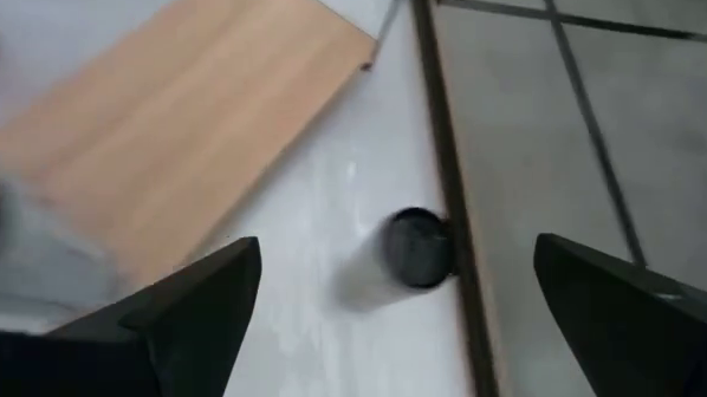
Question: Okay, the surface at 447,176 versus the surface at 510,130: which one's closer to the camera?
Answer: surface at 447,176

Question: Depth to the surface at 665,129, please. Measure in centimeters. Number only.
Answer: 179.9

Question: Is it the surface at 92,226 or the surface at 694,278 that's closer to the camera?
Answer: surface at 92,226

Question: Let me know the depth of the surface at 377,383. Measure in centimeters. Number only.
Answer: 35.6

Question: What's the depth to the surface at 250,36? Measure in centimeters. Number only.
Answer: 40.3

